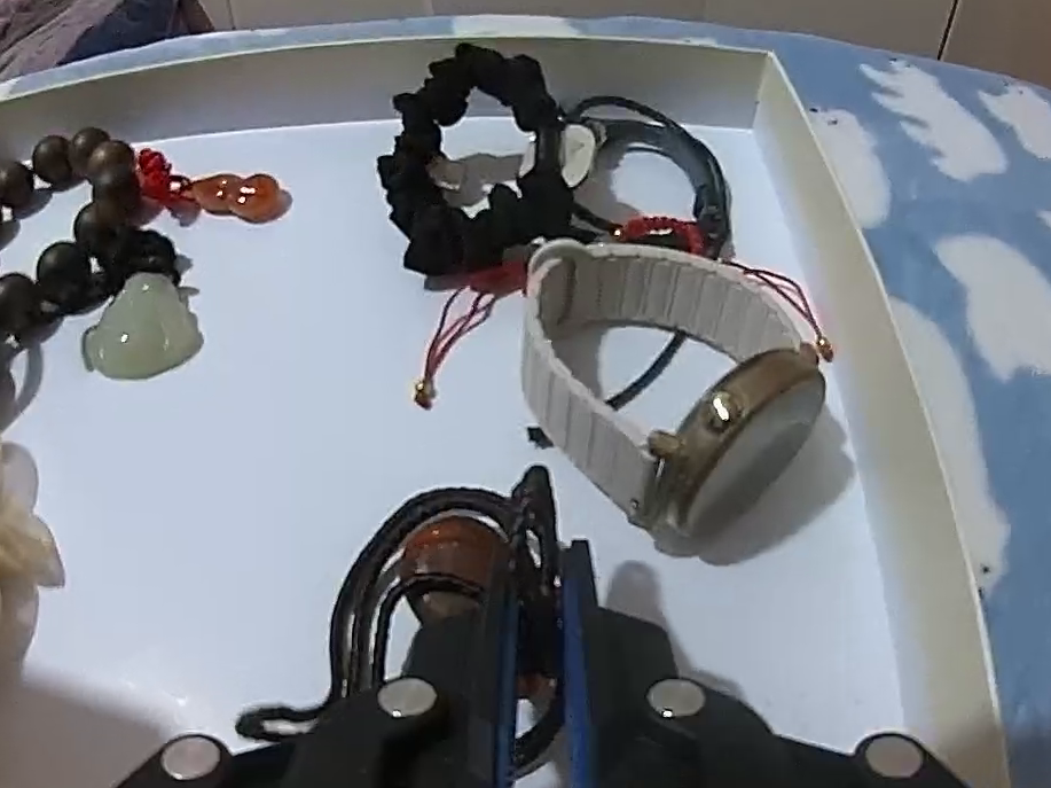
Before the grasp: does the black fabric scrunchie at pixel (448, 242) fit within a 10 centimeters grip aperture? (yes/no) yes
